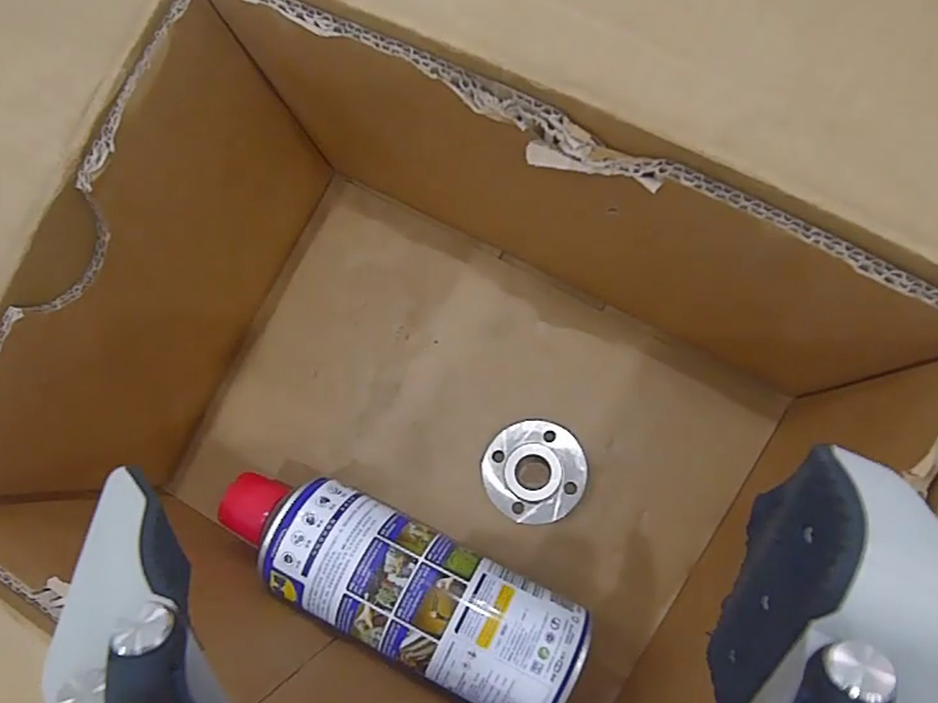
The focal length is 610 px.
Would the round metal flange make it through a 30 mm-wide passage? Reply YES or NO.
=> NO
So how far is the red cap at (x=253, y=507) from the round metal flange at (x=536, y=474)? Roughly is fine.
=> 149 mm
